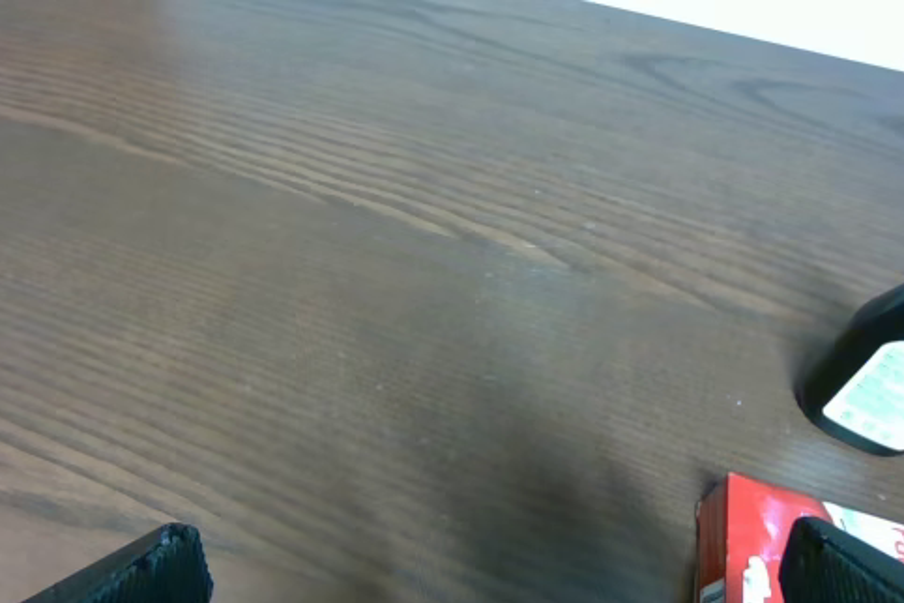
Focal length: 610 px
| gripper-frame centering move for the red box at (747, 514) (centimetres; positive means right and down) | (+9.2, +7.2) |
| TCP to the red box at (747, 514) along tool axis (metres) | 0.087 |
